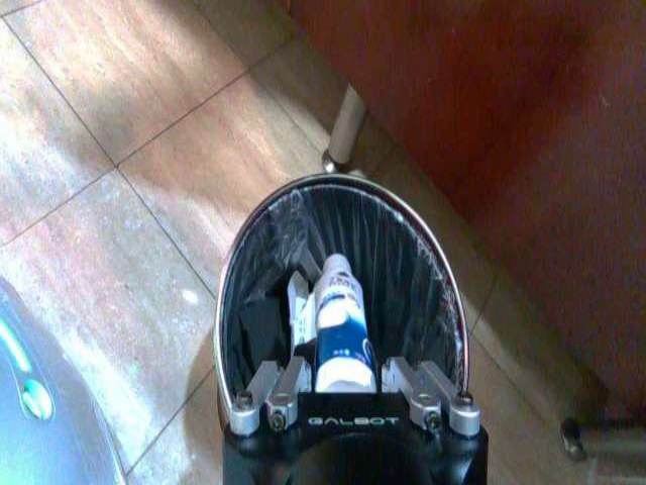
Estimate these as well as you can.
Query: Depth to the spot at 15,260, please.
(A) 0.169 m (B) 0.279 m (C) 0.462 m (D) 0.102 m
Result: (C) 0.462 m
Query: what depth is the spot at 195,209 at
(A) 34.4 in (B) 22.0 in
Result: (B) 22.0 in
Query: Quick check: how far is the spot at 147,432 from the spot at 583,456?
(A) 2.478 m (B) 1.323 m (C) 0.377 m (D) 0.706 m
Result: (D) 0.706 m
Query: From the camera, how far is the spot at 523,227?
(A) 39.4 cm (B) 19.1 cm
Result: (A) 39.4 cm
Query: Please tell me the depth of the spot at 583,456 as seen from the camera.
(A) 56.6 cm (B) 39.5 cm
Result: (A) 56.6 cm
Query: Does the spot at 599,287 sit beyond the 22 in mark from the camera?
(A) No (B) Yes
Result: (A) No
